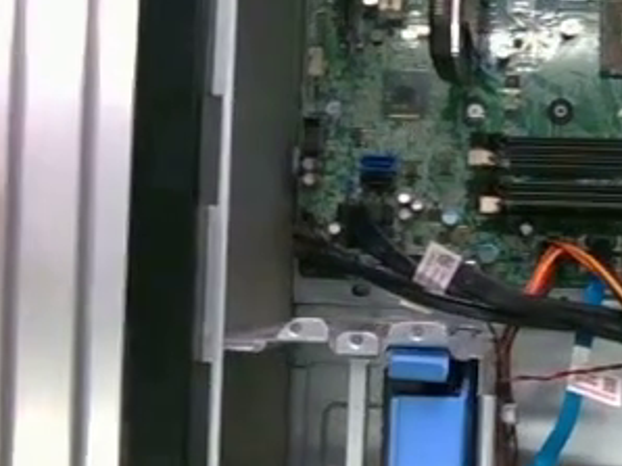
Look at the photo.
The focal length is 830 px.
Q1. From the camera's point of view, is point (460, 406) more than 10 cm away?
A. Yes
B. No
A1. A.

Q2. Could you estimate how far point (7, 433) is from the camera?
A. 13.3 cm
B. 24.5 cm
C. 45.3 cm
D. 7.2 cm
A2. C.

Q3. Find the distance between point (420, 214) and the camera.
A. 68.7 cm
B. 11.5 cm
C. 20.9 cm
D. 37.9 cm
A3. D.

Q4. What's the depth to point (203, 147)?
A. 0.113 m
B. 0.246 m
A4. B.

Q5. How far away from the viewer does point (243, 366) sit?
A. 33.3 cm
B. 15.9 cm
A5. A.

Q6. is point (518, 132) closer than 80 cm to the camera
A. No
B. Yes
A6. B.

